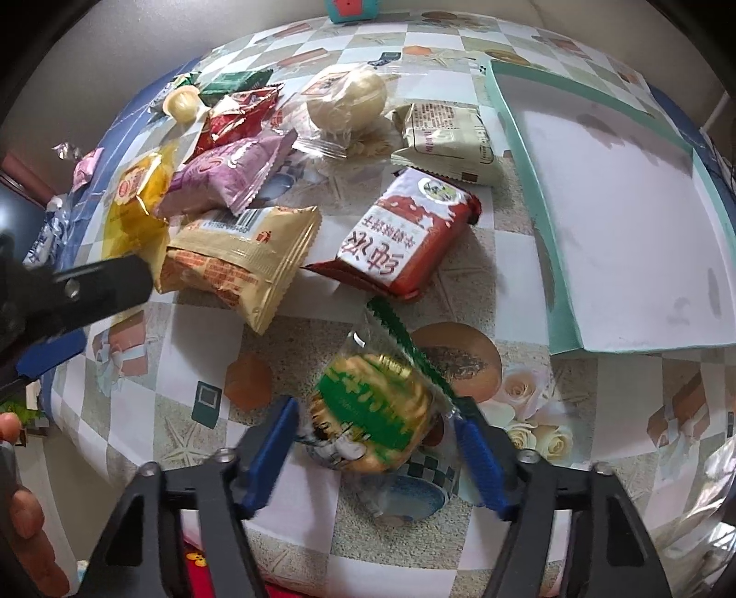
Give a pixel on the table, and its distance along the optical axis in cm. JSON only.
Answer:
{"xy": [322, 543], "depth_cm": 11.3}

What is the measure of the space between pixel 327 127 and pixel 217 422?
7.23 inches

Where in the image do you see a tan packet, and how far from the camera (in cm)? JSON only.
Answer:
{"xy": [239, 262], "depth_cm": 11.0}

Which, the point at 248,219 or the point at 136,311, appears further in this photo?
the point at 136,311

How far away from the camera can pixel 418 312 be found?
13.7cm

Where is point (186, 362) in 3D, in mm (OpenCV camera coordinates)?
(-115, 23, 146)

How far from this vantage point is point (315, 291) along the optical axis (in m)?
0.14

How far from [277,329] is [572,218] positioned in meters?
0.19

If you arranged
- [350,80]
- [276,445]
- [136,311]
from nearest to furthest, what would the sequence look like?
[276,445] < [350,80] < [136,311]

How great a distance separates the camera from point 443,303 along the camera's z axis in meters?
0.14

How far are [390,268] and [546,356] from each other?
3.57 inches

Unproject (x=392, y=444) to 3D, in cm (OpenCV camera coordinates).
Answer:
(0.8, 4.6, 10.2)

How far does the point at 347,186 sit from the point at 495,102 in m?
0.14

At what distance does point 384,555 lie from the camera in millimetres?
108

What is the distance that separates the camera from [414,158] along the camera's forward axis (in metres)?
0.14

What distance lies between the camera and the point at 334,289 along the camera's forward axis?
14.4cm

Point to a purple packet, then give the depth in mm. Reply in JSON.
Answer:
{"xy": [226, 175], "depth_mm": 113}

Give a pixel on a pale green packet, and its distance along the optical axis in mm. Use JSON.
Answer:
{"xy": [446, 138], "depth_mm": 132}

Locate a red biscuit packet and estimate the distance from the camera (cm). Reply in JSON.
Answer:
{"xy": [405, 235], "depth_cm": 11.8}

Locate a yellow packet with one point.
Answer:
(138, 203)

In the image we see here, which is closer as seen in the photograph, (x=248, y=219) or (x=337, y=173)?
(x=248, y=219)

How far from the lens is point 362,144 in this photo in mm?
163

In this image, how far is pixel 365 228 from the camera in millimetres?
122
